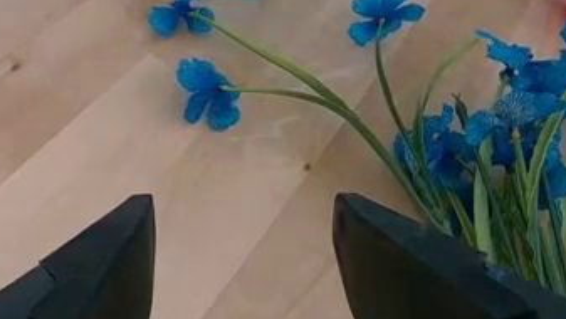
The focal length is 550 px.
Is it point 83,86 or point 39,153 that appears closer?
point 39,153

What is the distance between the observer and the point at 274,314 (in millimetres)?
211

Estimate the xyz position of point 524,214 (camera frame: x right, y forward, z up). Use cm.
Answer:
(9.1, 22.7, -2.1)

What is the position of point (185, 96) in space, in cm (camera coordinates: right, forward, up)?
(-4.7, 25.3, 3.0)

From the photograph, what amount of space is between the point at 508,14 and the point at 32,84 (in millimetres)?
275

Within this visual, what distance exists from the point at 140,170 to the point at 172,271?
0.152 ft

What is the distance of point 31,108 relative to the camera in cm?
22.8

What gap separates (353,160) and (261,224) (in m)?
0.057

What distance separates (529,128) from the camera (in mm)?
232

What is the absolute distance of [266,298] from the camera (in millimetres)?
213

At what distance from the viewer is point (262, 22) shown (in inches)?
11.51

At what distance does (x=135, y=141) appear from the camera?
233mm

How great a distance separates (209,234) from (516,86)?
0.137 metres

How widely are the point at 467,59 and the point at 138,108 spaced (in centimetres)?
18.3

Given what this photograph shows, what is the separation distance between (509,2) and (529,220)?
0.179 meters

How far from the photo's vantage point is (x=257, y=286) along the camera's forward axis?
0.215 meters

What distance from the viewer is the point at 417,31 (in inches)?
12.50

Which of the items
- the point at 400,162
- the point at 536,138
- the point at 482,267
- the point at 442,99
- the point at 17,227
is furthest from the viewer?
the point at 442,99

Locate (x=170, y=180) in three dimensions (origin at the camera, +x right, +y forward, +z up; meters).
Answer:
(-0.048, 0.228, -0.009)

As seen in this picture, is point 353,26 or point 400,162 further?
point 353,26

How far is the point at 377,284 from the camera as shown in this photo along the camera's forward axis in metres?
0.090

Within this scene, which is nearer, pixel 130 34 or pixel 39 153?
pixel 39 153

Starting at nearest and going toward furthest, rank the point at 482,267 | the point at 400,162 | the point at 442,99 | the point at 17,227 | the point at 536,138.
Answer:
the point at 482,267 → the point at 17,227 → the point at 536,138 → the point at 400,162 → the point at 442,99
